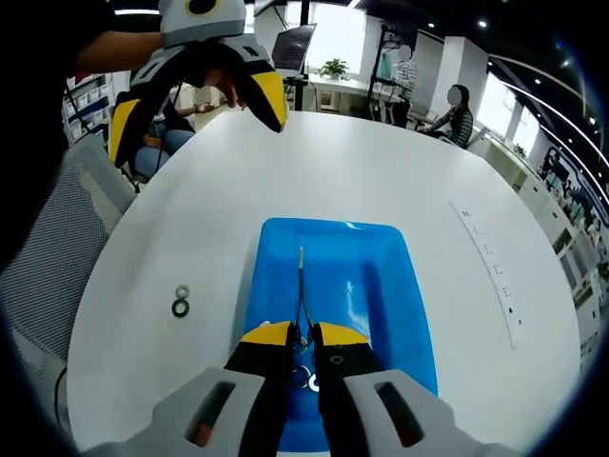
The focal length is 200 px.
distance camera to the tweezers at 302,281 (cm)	18.3
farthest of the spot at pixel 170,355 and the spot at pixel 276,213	spot at pixel 276,213
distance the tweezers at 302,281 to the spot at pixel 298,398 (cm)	10.6
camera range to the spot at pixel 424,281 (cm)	19.7
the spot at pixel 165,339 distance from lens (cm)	13.0
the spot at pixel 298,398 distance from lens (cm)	11.4
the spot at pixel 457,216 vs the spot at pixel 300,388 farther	spot at pixel 457,216
